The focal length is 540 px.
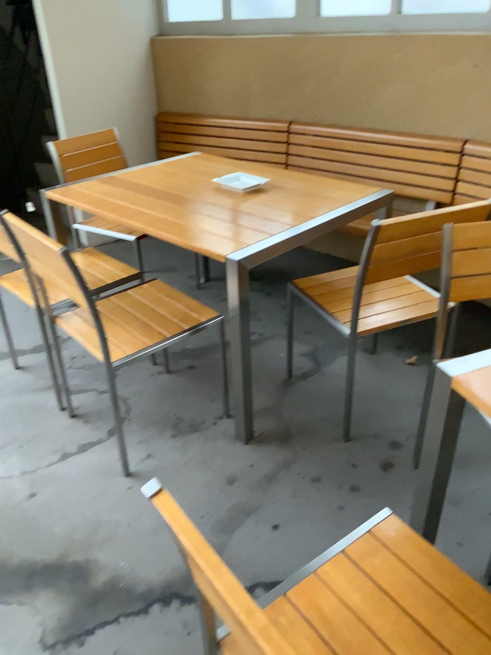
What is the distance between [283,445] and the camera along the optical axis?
198 centimetres

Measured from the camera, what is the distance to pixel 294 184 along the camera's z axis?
7.56 feet

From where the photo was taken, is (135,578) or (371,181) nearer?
(135,578)

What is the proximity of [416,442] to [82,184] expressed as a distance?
1.78 metres

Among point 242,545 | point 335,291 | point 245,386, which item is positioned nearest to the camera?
point 242,545

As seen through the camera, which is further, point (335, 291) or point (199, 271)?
point (199, 271)

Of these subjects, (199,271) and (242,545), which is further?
(199,271)

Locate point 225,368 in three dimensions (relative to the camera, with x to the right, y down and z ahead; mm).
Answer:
(-81, 202, 2277)

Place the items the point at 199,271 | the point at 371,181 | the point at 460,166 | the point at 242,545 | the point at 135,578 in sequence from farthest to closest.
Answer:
the point at 199,271 > the point at 371,181 > the point at 460,166 > the point at 242,545 > the point at 135,578

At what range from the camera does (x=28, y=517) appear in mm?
1717

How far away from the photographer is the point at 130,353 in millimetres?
1716

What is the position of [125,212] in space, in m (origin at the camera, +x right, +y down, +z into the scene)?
(-0.46, -0.41, 2.08)

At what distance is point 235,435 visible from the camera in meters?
2.01

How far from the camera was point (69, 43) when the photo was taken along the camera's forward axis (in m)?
3.17

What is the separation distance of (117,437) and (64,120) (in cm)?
221

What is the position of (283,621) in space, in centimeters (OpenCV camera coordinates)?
(7, 53, 96)

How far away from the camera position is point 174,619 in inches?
55.6

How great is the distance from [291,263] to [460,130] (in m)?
1.16

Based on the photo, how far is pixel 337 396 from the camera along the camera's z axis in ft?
7.38

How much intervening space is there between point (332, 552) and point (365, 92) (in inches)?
101

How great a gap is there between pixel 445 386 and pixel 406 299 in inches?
16.1

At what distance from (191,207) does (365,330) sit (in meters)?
0.79

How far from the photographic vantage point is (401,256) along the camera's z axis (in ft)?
5.51
